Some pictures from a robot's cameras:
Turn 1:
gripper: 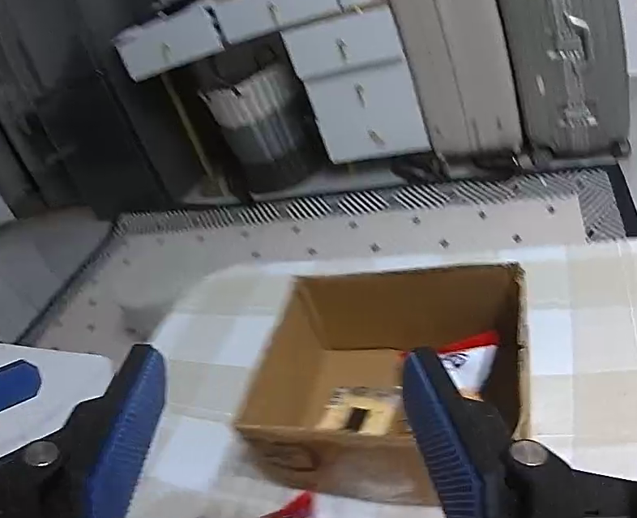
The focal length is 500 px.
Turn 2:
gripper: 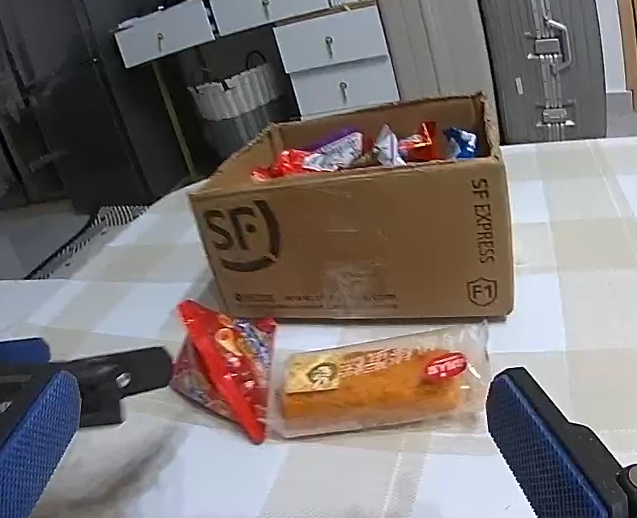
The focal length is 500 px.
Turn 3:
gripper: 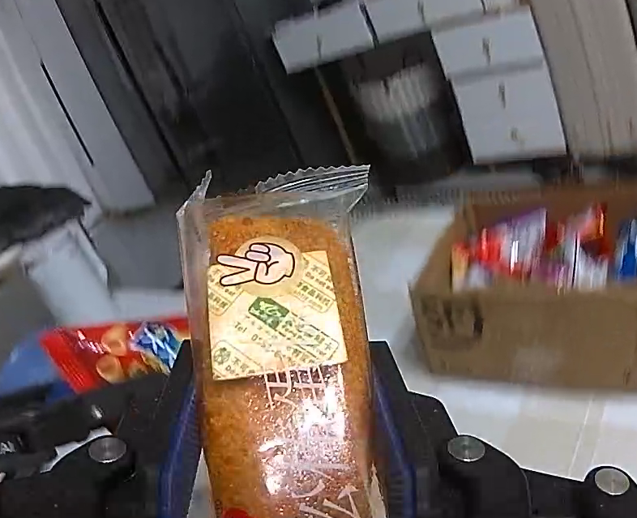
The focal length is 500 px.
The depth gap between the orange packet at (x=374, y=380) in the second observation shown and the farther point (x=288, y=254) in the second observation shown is 0.08 m.
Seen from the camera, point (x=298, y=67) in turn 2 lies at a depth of 1.57 m.
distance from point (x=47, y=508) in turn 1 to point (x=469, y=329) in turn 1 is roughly 0.38 m
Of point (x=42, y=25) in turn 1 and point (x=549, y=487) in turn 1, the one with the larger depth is point (x=42, y=25) in turn 1.
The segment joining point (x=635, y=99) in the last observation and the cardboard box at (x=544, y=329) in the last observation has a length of 1.32 m.
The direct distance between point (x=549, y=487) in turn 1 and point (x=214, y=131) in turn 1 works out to 2.03 m.
